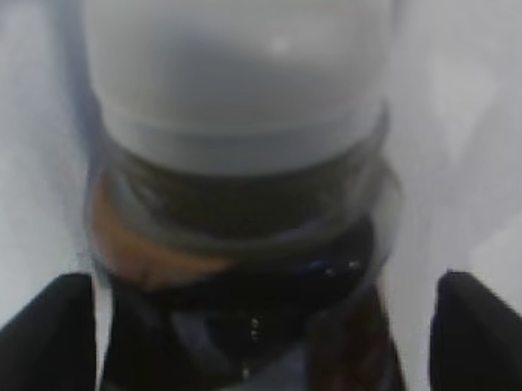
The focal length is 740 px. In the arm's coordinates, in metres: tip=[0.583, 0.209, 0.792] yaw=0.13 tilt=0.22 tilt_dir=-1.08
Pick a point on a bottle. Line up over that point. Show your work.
Bottle: pixel (245, 200)
Going straight down, the gripper lands at: (265, 326)
Error right in the image ≈ -0.004 m
Error up in the image ≈ 0.045 m
Image right, in the arm's axes = (cos(yaw), sin(yaw)) = (cos(0.13), sin(0.13)) = (0.992, 0.130)
Image up, in the arm's axes = (-sin(yaw), cos(yaw)) = (-0.130, 0.992)
Move = error right × image right + error up × image up = -0.004 × (0.992, 0.130) + 0.045 × (-0.130, 0.992) = (-0.010, 0.044) m
Target = tip + move = (0.583, 0.209) + (-0.010, 0.044) = (0.573, 0.253) m
Distance to move = √((-0.010)² + 0.044²) = 0.045 m
Lined up to begin with (within 0.02 m)? 0.045 ≥ 0.02, so no
